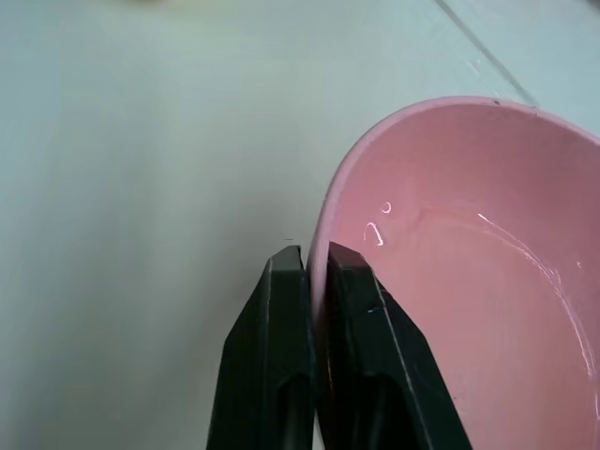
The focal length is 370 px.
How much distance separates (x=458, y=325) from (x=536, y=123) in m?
0.072

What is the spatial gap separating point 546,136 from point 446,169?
31mm

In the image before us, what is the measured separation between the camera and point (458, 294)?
5.30 inches

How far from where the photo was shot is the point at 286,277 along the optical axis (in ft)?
0.236

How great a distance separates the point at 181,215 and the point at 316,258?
117 millimetres

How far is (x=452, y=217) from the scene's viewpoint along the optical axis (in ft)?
0.460

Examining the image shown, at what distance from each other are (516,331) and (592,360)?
0.032m

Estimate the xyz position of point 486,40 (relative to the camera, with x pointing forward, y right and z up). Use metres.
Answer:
(0.313, 0.164, 0.157)

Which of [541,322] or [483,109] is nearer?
[483,109]

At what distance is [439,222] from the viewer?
13.9 centimetres

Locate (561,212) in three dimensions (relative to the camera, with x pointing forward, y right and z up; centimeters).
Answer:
(13.5, 9.9, 0.4)

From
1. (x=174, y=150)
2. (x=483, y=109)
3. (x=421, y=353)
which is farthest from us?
(x=174, y=150)

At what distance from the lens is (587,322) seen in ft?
0.457

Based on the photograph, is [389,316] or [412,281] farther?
[412,281]

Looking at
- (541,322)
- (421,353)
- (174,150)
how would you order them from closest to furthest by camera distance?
(421,353) → (541,322) → (174,150)

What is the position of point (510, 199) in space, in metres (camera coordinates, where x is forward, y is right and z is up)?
(0.138, 0.081, 0.009)

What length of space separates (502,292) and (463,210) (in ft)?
0.112

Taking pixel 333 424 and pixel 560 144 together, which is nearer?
pixel 333 424

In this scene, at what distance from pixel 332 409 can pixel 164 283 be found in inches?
4.47

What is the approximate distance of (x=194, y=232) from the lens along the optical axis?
17.4cm

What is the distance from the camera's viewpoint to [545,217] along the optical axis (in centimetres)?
13.8

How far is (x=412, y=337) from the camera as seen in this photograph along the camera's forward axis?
0.210ft

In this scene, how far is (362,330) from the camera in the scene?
63 mm
